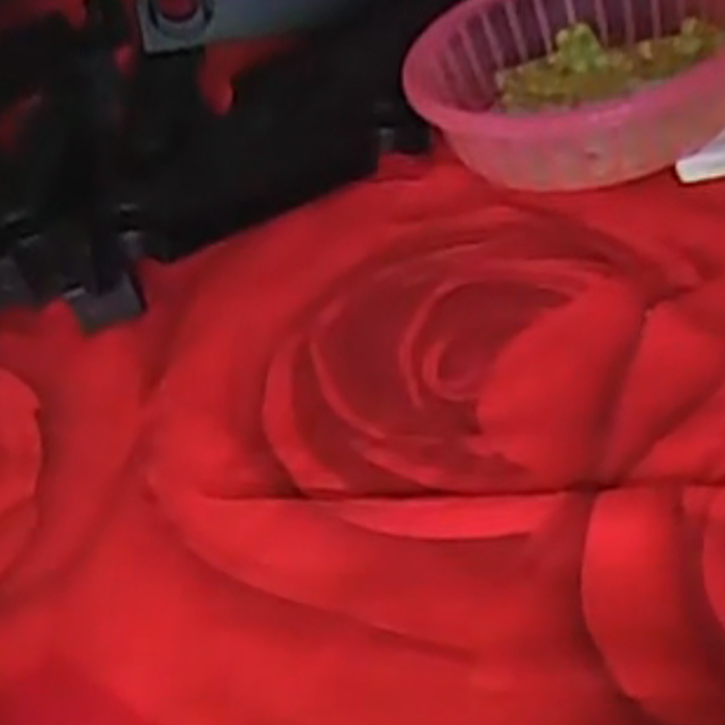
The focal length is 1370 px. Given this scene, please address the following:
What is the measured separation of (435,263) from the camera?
0.614 meters

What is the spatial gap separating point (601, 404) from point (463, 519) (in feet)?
0.255

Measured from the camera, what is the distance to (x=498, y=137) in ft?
2.004

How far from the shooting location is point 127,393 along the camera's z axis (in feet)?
1.886

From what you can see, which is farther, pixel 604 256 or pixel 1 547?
pixel 604 256

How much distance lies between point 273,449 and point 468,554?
0.101 m

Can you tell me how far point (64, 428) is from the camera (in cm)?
56.9

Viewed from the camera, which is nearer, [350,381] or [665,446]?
[665,446]

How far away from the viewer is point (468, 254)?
0.611 meters

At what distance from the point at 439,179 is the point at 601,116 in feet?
0.331

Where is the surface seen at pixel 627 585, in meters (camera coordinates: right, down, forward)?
(0.085, 0.072, 0.432)

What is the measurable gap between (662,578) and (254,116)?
1.162 ft

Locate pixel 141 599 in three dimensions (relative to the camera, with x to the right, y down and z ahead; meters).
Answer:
(-0.076, 0.083, 0.480)

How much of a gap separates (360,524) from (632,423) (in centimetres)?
10.7

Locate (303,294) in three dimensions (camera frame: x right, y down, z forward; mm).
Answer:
(-25, -29, 605)

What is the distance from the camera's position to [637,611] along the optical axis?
42.2 cm

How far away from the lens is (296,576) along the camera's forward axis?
1.549 ft

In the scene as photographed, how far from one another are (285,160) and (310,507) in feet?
0.780

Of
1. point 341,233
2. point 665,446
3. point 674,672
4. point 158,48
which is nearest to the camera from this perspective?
point 674,672

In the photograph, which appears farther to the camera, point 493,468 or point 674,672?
point 493,468

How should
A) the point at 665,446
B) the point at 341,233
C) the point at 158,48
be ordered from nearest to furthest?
the point at 665,446 → the point at 341,233 → the point at 158,48

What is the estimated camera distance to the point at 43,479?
54.2cm

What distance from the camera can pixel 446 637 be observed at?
0.437 meters
